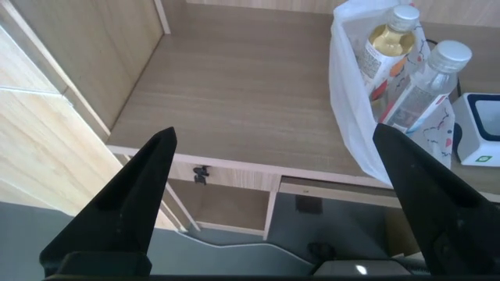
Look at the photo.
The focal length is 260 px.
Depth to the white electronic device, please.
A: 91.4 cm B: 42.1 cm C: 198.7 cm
B
